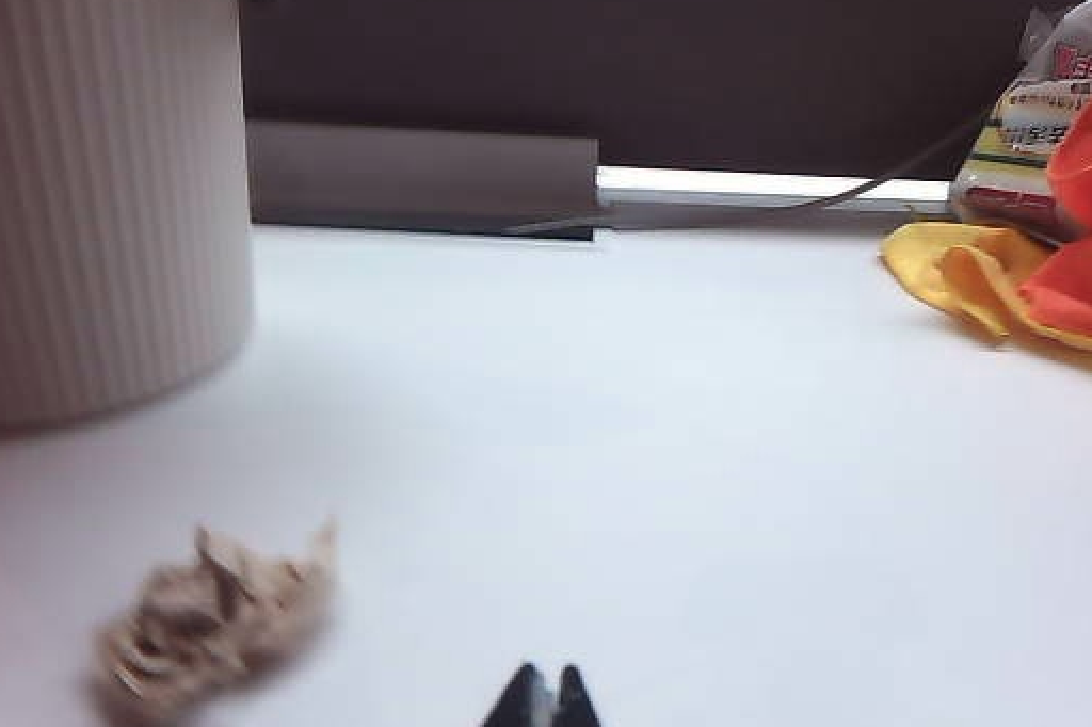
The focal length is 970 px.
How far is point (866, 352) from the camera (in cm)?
56.8
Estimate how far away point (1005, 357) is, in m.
0.572
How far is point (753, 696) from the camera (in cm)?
32.5
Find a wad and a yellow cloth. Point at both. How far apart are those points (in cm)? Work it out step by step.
Wad: at (214, 619), depth: about 32.3 cm
Yellow cloth: at (982, 276), depth: about 60.7 cm
Gap in the image plane: about 37.7 cm
Depth gap = 60.7 - 32.3 = 28.4 cm
Total distance = sqrt(gap in the image plane^2 + depth gap^2) = sqrt(37.7^2 + 28.4^2) = 47.2 cm
